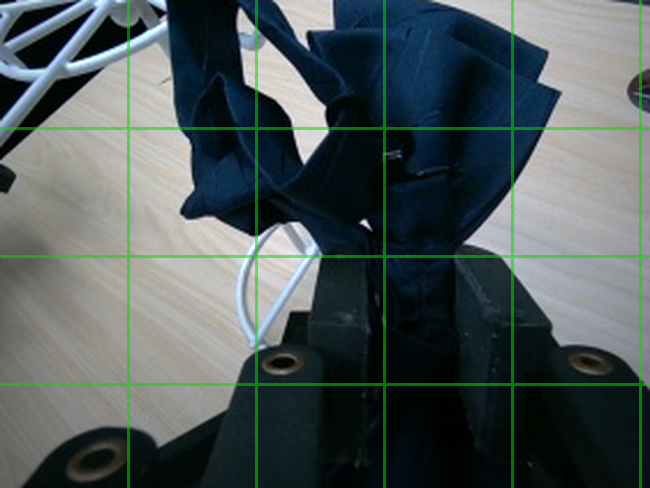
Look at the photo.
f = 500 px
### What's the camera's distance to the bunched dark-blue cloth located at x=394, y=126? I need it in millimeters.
It's roughly 93 mm from the lens.

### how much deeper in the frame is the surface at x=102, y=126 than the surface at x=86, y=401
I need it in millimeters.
It's 185 mm farther away.

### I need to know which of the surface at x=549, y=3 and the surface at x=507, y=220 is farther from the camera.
The surface at x=549, y=3 is more distant.

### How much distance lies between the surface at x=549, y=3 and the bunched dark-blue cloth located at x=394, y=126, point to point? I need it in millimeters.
Just about 399 mm.

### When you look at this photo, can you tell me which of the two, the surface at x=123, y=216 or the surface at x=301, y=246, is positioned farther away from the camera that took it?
The surface at x=123, y=216 lies farther out.

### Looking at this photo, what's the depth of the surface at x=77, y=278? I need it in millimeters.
That's 416 mm.

